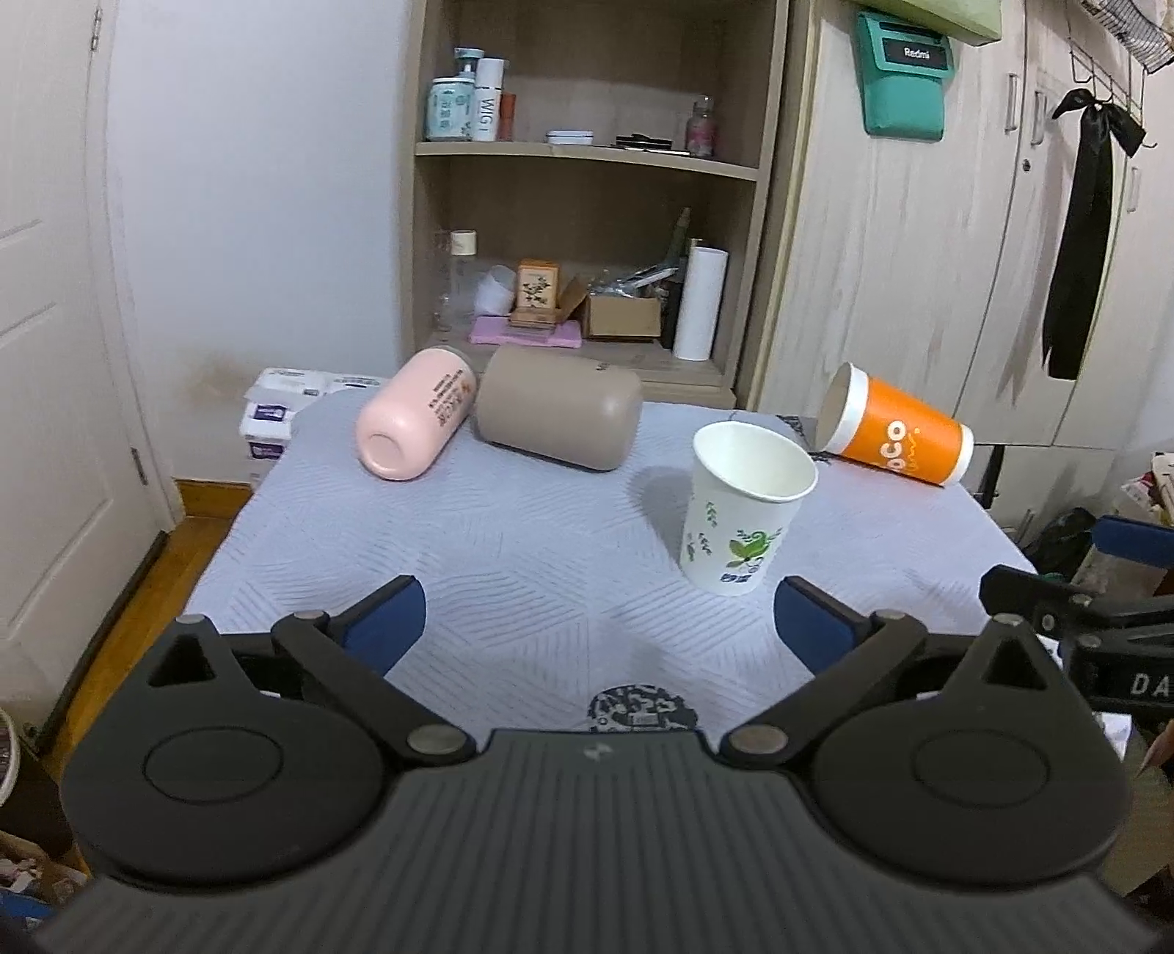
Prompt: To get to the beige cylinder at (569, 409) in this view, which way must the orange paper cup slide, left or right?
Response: left

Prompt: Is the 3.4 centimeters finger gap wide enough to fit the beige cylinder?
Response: no

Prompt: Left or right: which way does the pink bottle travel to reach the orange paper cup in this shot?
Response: right

